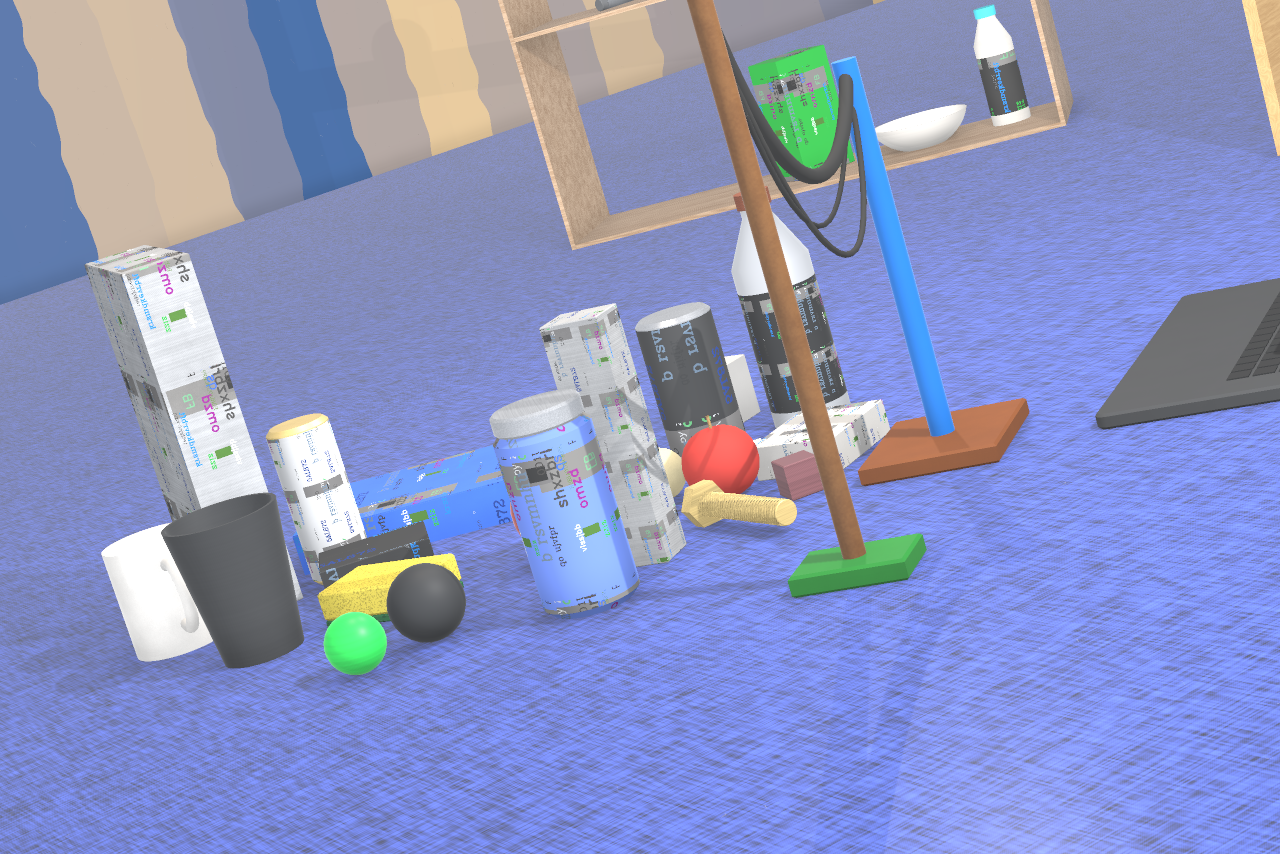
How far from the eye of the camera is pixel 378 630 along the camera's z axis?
168.4cm

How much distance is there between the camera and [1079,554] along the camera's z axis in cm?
150.0

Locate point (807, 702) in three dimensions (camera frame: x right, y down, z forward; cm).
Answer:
(9.7, 15.9, 138.4)

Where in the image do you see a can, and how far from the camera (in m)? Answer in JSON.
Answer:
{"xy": [315, 486], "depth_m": 1.946}

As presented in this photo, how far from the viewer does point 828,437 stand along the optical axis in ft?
5.11

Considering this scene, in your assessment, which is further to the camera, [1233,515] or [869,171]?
[869,171]

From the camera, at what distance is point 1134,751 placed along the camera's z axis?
118.5cm

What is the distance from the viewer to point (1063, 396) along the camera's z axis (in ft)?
6.18

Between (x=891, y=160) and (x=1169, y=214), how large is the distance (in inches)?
37.00

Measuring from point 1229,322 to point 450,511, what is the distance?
0.65 metres

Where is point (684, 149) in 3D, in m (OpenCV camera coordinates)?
(0.080, -0.496, 4.297)

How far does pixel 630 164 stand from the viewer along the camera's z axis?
4.31 m

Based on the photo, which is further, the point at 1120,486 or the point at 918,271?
the point at 918,271

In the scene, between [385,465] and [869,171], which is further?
[385,465]

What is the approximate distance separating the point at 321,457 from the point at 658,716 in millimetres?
598

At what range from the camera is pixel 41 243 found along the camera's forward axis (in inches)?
204.86

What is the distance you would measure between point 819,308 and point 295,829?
77.1 centimetres

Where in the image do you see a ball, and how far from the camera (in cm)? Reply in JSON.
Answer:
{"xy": [426, 602], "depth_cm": 169.2}

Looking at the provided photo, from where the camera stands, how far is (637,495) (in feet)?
5.71
